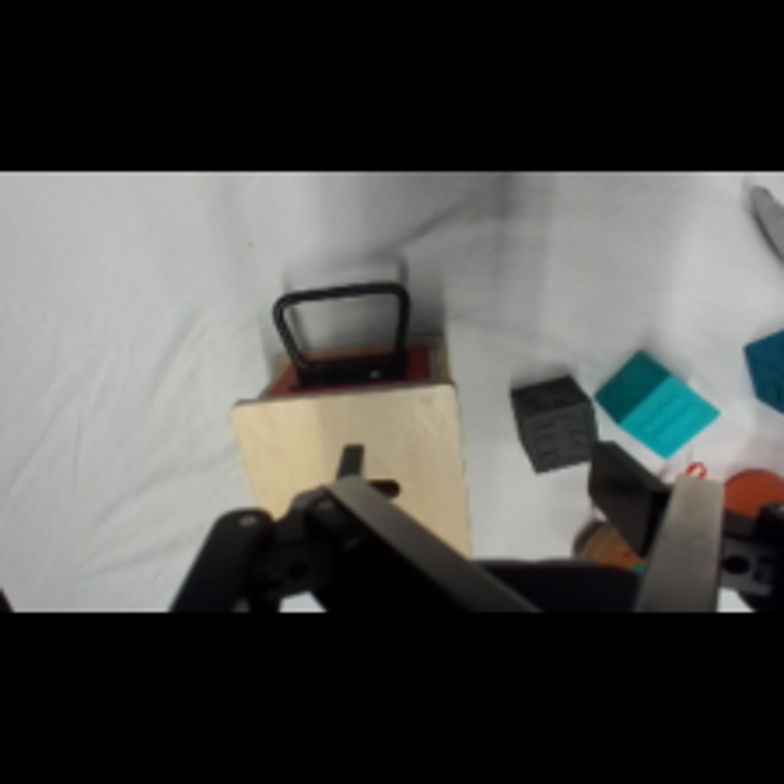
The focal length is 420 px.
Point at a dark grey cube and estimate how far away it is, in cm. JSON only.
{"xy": [558, 421], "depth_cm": 34.6}
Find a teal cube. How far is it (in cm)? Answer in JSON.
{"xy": [652, 404], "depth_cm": 33.7}
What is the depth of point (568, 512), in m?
0.443
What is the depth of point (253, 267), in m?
0.352
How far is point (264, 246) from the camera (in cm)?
34.5
